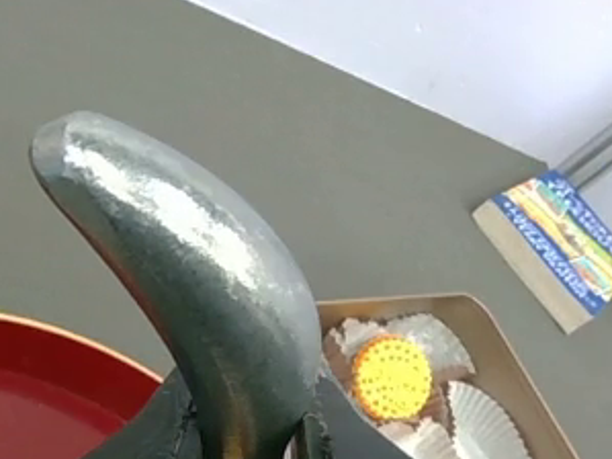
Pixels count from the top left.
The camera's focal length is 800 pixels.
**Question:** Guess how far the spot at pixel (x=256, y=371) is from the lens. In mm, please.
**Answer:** 98

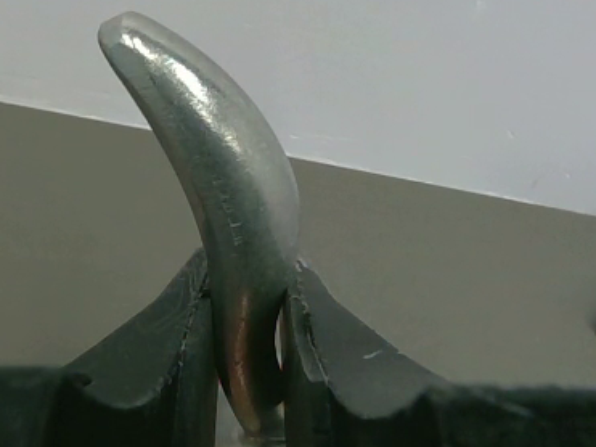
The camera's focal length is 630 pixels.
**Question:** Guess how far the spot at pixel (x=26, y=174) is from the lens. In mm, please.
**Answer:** 374

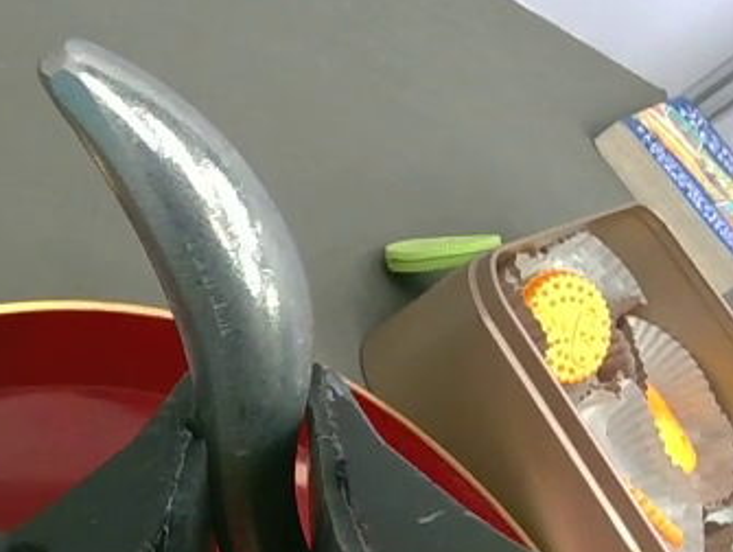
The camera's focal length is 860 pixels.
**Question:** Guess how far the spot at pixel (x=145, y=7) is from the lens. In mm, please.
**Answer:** 327

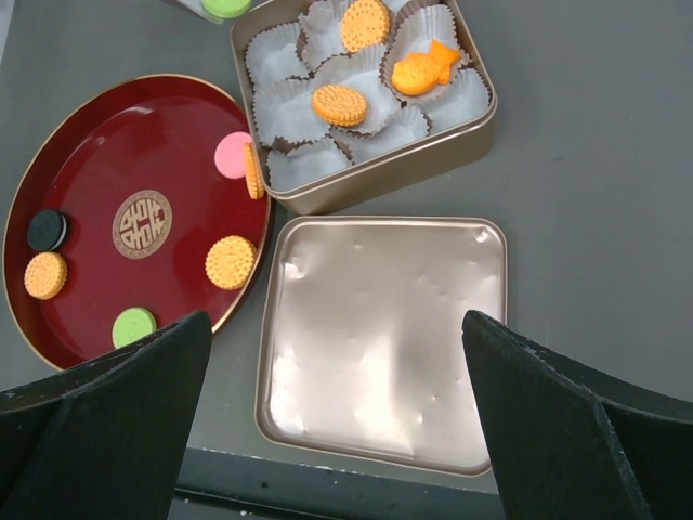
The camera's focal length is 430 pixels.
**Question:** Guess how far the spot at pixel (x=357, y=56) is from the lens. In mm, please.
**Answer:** 367

